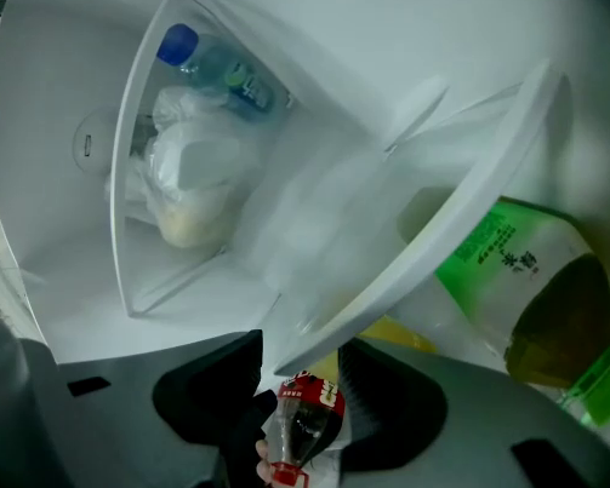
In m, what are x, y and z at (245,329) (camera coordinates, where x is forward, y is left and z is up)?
(0.336, 0.117, -0.172)

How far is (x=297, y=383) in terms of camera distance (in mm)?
223

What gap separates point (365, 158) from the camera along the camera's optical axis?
0.303 metres

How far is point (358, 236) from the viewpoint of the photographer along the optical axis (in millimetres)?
354

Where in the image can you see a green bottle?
[528,290]

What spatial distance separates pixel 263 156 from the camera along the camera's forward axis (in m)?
0.346

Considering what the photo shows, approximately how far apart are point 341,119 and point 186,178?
261 millimetres

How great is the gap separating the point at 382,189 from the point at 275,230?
9.36 inches

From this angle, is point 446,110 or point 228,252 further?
point 228,252

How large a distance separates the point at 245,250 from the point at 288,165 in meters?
0.234

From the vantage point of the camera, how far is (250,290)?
0.424 meters

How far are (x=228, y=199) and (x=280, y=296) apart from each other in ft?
0.870

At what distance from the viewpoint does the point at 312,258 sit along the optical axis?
0.405 m

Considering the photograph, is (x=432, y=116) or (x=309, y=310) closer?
(x=432, y=116)

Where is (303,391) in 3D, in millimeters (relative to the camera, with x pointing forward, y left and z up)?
(209, 0, -199)

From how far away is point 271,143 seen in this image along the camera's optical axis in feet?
1.093

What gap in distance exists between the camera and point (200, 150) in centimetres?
19.2

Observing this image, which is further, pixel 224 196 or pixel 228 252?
pixel 228 252
